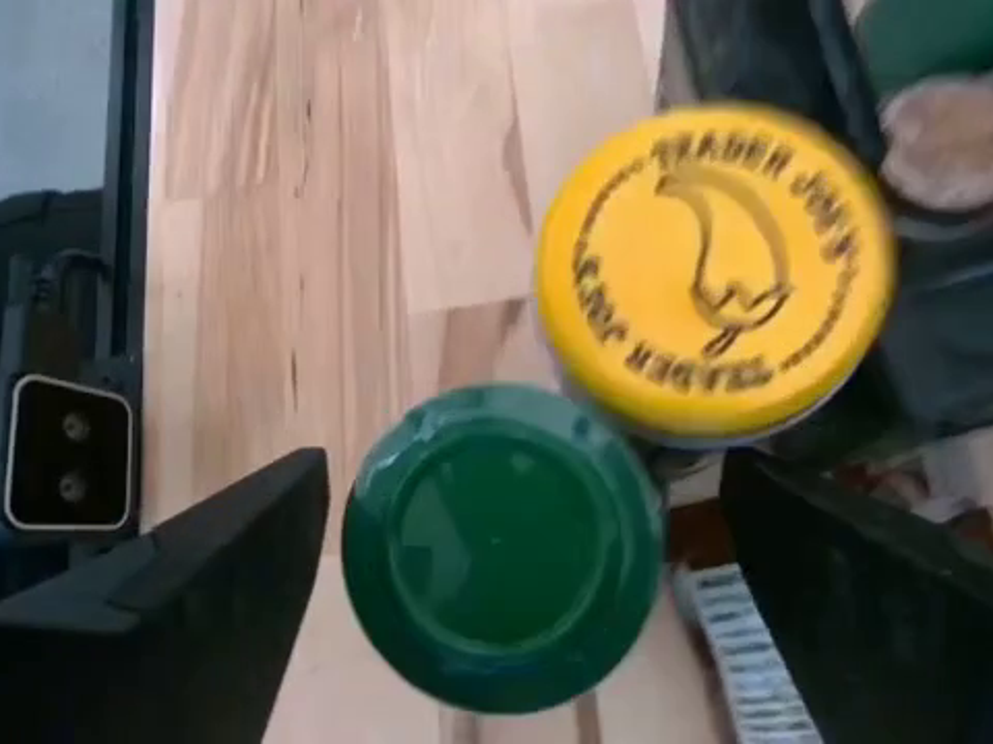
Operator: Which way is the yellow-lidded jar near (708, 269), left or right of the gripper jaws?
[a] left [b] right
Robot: b
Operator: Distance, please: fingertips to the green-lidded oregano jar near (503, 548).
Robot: 2.3 cm.
